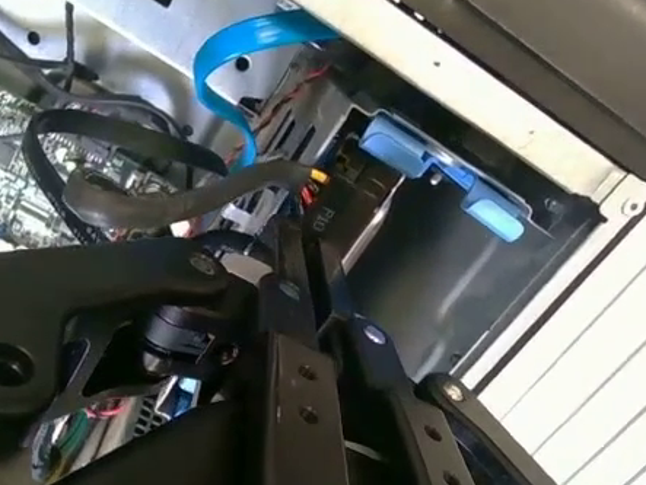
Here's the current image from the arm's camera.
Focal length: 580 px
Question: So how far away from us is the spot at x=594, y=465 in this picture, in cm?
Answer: 39.4 cm

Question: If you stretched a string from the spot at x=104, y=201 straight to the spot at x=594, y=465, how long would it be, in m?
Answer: 0.395 m

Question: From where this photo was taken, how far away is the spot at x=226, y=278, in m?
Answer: 0.111 m

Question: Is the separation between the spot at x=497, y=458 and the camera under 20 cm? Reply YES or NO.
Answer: YES

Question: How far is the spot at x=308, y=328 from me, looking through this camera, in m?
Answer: 0.112 m

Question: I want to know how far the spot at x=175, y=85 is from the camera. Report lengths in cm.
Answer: 27.6 cm

